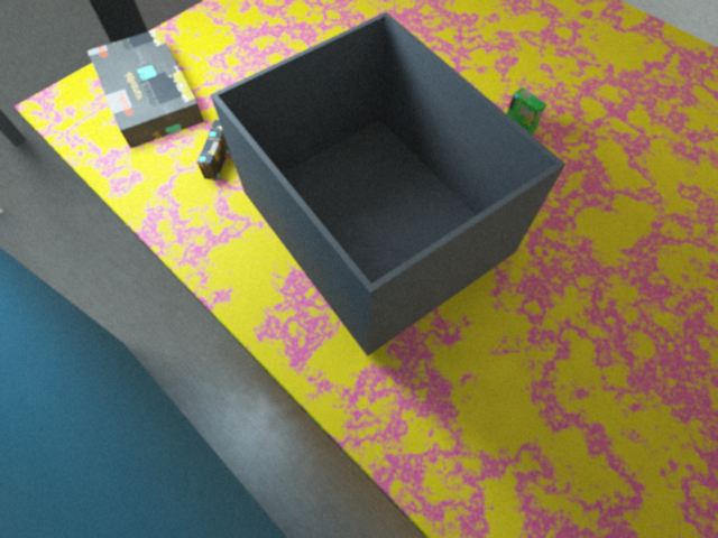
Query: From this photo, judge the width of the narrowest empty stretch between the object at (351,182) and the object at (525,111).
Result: 7.2 inches
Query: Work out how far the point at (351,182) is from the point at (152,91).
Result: 16.1 inches
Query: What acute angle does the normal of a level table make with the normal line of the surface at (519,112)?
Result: 90°
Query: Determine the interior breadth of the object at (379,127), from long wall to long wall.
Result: 11.1 inches
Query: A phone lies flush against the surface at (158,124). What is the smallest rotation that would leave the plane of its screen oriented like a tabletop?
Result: 90°
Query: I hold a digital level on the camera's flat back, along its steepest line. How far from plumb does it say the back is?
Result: 62°
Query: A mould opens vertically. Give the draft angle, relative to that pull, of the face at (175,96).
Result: 90°
